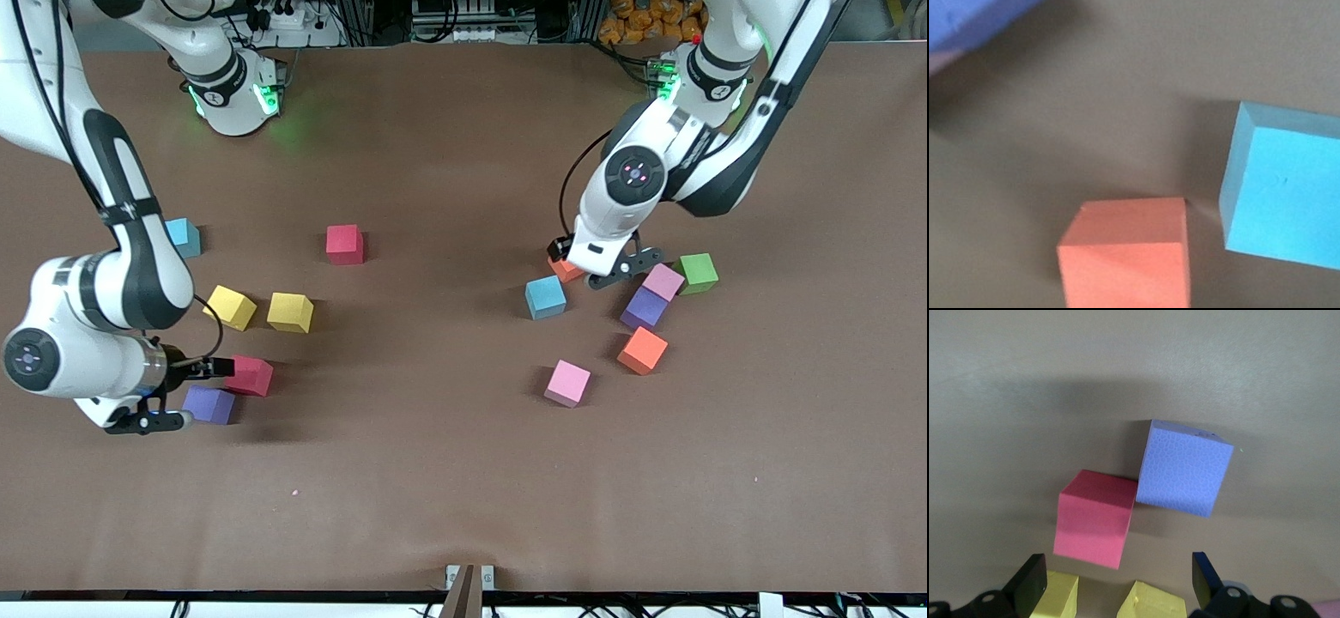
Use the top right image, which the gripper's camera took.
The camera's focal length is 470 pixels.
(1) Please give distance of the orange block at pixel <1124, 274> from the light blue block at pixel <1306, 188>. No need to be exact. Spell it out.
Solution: Nine centimetres.
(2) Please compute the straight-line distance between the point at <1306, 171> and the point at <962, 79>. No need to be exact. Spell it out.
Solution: Nineteen centimetres.
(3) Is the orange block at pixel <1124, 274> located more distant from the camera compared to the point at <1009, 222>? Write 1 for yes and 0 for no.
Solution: 0
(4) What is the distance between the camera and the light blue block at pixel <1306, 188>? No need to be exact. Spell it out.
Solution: Twenty centimetres.
